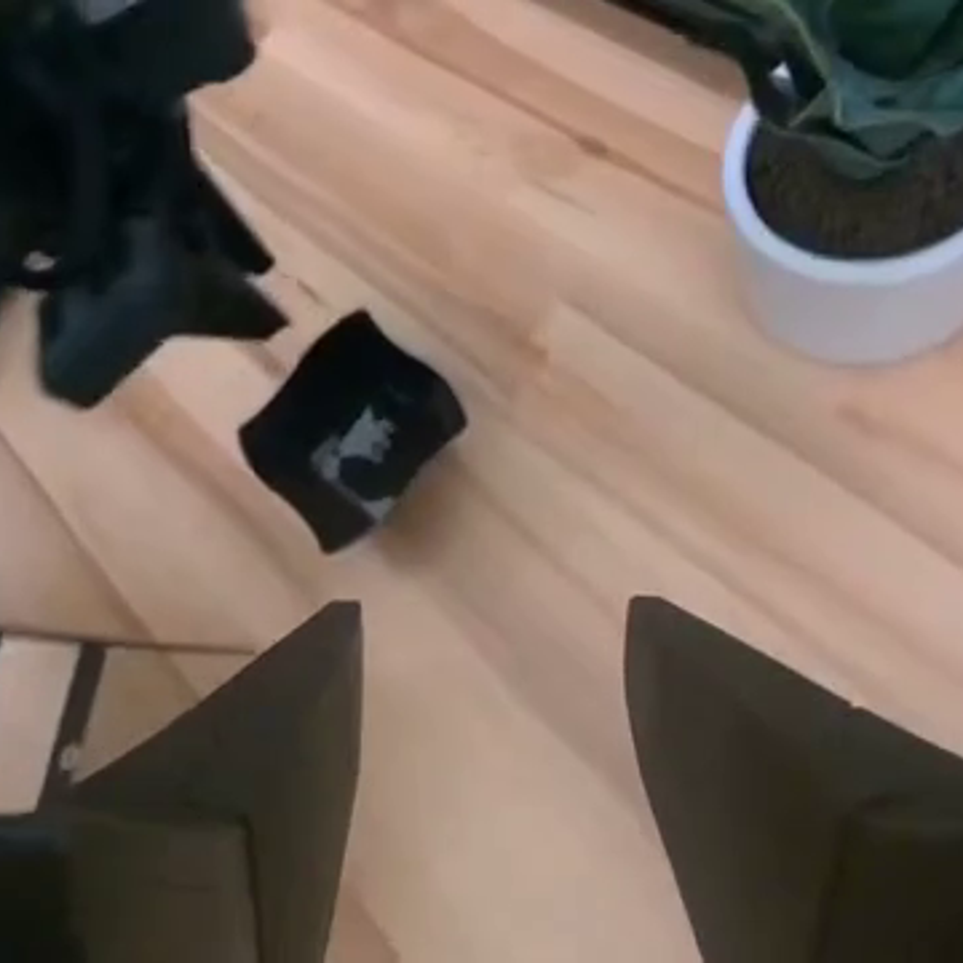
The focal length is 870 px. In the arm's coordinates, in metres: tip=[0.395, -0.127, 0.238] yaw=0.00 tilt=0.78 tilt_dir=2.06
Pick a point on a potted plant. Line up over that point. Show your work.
Potted plant: pixel (886, 156)
Spot straight below the gripper: (732, 724)
Offset right in the image ≈ 0.072 m
Offset up in the image ≈ 0.161 m
Image right, in the arm's axes = (cos(yaw), sin(yaw)) = (cos(0.00), sin(0.00)) = (1.000, 0.000)
Image up, in the arm's axes = (-sin(yaw), cos(yaw)) = (0.000, 1.000)
Move = offset right × image right + offset up × image up = 0.072 × (1.000, 0.000) + 0.161 × (0.000, 1.000) = (0.072, 0.161) m
Goal = tip + move = (0.395, -0.127) + (0.072, 0.161) = (0.467, 0.034) m
Length of the move = √(0.072² + 0.161²) = 0.176 m
Lined up before the move (within 0.02 m)? 0.176 ≥ 0.02, so no
